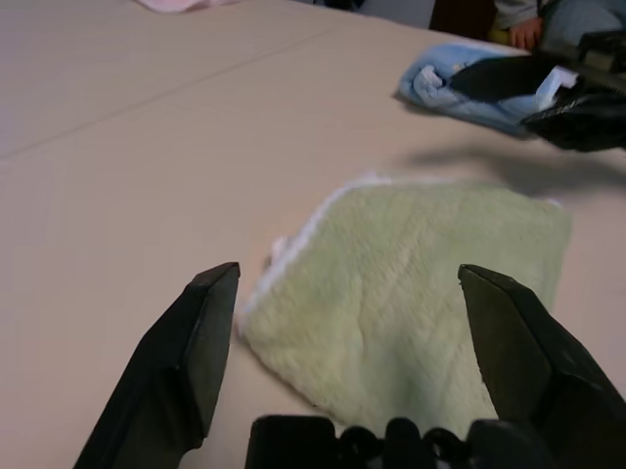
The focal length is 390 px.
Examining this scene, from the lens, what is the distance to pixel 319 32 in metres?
0.567

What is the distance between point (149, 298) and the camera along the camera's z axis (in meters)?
0.198

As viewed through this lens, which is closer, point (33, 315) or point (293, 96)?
point (33, 315)

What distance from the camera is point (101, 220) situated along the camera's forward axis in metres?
0.239

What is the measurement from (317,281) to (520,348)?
11.8 cm

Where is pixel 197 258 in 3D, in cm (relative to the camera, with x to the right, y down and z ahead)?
(-6.5, 1.1, 22.0)

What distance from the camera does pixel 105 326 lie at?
18.4cm

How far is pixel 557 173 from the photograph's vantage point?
320mm

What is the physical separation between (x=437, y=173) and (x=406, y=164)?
2.5 cm

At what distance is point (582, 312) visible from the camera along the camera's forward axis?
0.701 ft

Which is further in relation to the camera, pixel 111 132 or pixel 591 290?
pixel 111 132

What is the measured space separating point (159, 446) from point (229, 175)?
0.747 feet

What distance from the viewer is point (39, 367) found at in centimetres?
16.7

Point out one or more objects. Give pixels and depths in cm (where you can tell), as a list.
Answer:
- towel (411, 294): 19.1 cm
- pink cloth (181, 5)

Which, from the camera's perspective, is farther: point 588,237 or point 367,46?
point 367,46

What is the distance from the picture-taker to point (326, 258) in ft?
0.667

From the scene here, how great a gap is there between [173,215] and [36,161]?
0.124 meters

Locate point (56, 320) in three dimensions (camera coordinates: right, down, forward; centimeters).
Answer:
(-12.3, 4.0, 18.5)
